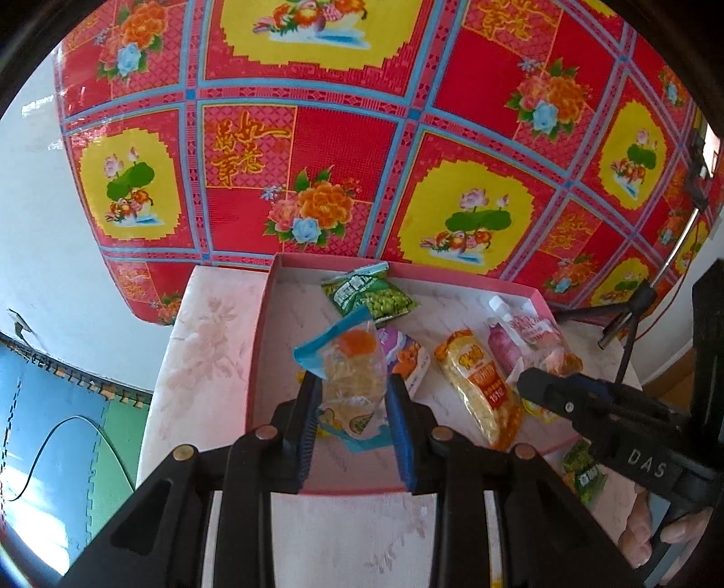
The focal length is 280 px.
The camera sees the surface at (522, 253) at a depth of 22.8 centimetres.
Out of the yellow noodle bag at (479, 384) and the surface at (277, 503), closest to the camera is the surface at (277, 503).
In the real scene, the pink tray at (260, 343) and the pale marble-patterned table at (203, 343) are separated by 5.1 centimetres, point to point.
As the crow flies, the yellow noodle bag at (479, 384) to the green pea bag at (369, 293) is 10.9 centimetres.
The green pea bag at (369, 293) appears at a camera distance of 20.9 centimetres.
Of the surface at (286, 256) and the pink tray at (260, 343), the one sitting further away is the surface at (286, 256).
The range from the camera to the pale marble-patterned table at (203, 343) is 18.3 centimetres.
